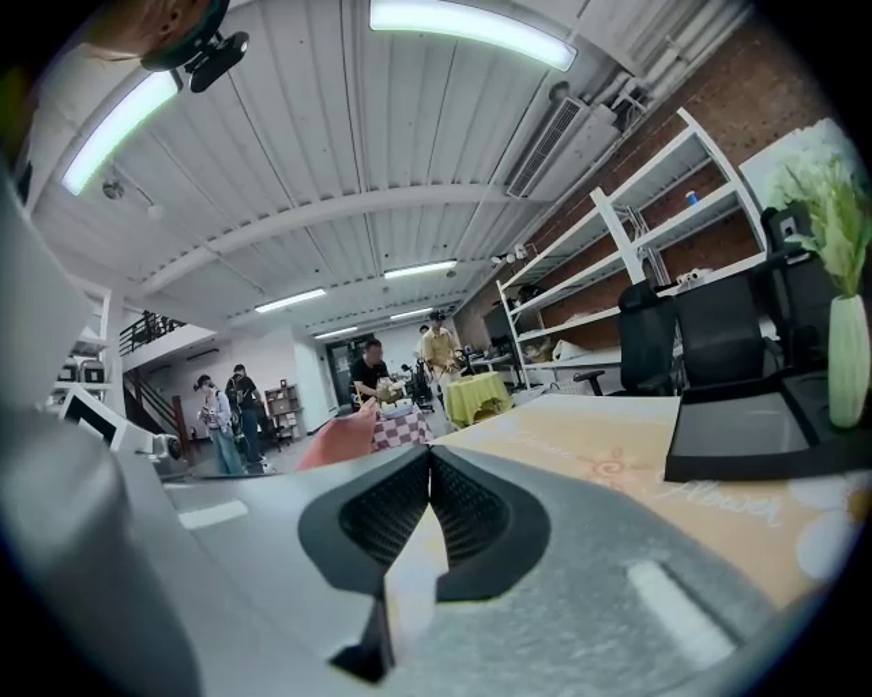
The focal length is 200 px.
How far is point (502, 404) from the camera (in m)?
2.043
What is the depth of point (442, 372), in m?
2.625
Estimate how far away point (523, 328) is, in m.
3.361
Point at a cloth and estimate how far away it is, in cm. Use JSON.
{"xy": [485, 391], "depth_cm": 196.3}
